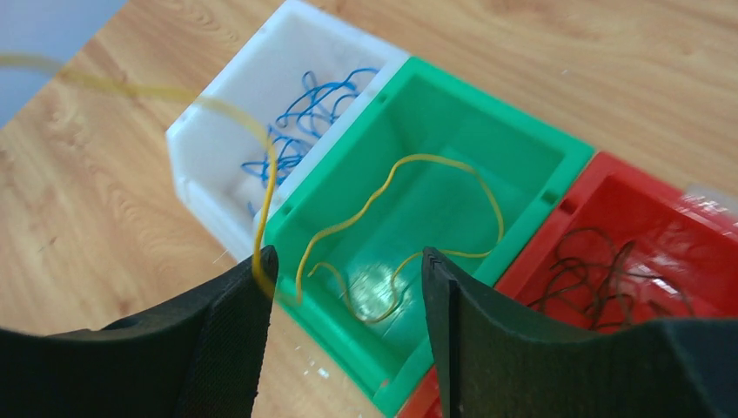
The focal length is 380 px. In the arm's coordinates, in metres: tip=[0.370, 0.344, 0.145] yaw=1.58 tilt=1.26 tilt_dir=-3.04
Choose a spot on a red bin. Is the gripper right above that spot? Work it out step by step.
Red bin: at (645, 210)
Where the gripper would land: (407, 300)
Error right in the picture ~ 0.130 m
Error up in the picture ~ 0.029 m
Picture right, in the arm's axes = (cos(yaw), sin(yaw)) = (cos(1.58), sin(1.58)) = (-0.009, 1.000)
Picture up, in the arm's axes = (-sin(yaw), cos(yaw)) = (-1.000, -0.009)
Move = error right * picture right + error up * picture up = 0.130 * (-0.009, 1.000) + 0.029 * (-1.000, -0.009) = (-0.030, 0.130) m
New position = tip + move = (0.370, 0.344) + (-0.030, 0.130) = (0.340, 0.474) m
Length of the move = sqrt((-0.030)**2 + 0.130**2) = 0.133 m
Lined up (within 0.02 m)? 0.133 >= 0.02, so no
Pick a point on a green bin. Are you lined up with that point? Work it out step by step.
Green bin: at (499, 104)
Where the gripper would land: (407, 300)
Error right in the picture ~ 0.070 m
Error up in the picture ~ 0.093 m
Picture right, in the arm's axes = (cos(yaw), sin(yaw)) = (cos(1.58), sin(1.58)) = (-0.009, 1.000)
Picture up, in the arm's axes = (-sin(yaw), cos(yaw)) = (-1.000, -0.009)
Move = error right * picture right + error up * picture up = 0.070 * (-0.009, 1.000) + 0.093 * (-1.000, -0.009) = (-0.094, 0.069) m
New position = tip + move = (0.370, 0.344) + (-0.094, 0.069) = (0.276, 0.413) m
Length of the move = sqrt((-0.094)**2 + 0.069**2) = 0.117 m
Lined up (within 0.02 m)? 0.117 >= 0.02, so no
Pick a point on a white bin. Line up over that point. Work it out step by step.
White bin: at (202, 178)
Where the gripper would land: (407, 300)
Error right in the picture ~ -0.162 m
Error up in the picture ~ 0.099 m
Picture right, in the arm's axes = (cos(yaw), sin(yaw)) = (cos(1.58), sin(1.58)) = (-0.009, 1.000)
Picture up, in the arm's axes = (-sin(yaw), cos(yaw)) = (-1.000, -0.009)
Move = error right * picture right + error up * picture up = -0.162 * (-0.009, 1.000) + 0.099 * (-1.000, -0.009) = (-0.098, -0.163) m
New position = tip + move = (0.370, 0.344) + (-0.098, -0.163) = (0.272, 0.181) m
Length of the move = sqrt((-0.098)**2 + (-0.163)**2) = 0.190 m
Lined up before moving (within 0.02 m)? 0.190 >= 0.02, so no
